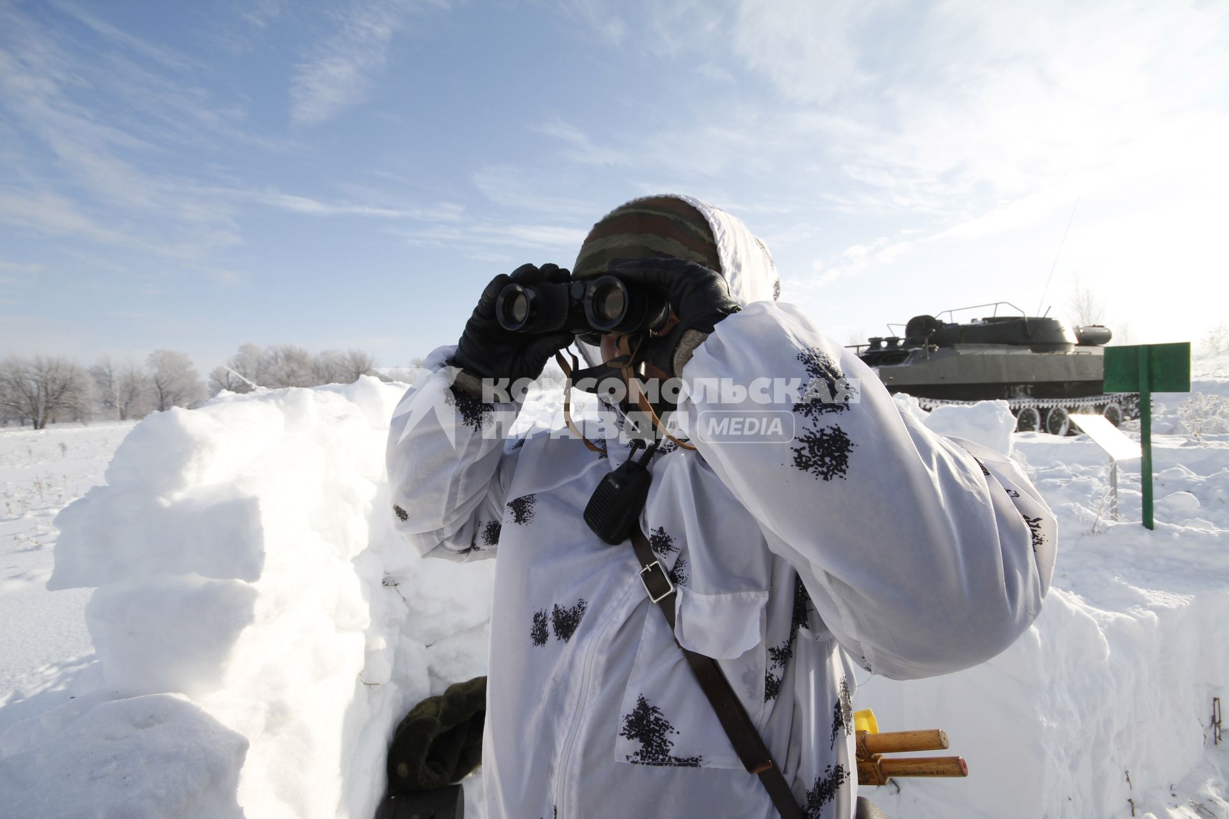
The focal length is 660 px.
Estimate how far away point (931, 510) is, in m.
0.47
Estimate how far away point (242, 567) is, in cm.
85.9
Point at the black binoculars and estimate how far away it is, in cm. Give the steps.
Location: (582, 307)
Endpoints: (495, 307), (669, 307)
Apparent span = 669 - 495 = 174 px
Real span: about 17.2 cm
Distance from the camera = focal length * real span / apparent span = 660 * 17.2 / 174 = 65.2 cm
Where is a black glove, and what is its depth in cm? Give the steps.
Location: (685, 302)
Endpoints: (664, 259), (694, 348)
Apparent span = sqrt((694 - 664)^2 + (348 - 259)^2) = 94 px
Real span: about 8.1 cm
Distance from the camera = focal length * real span / apparent span = 660 * 8.1 / 94 = 56.9 cm
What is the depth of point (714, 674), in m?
0.56
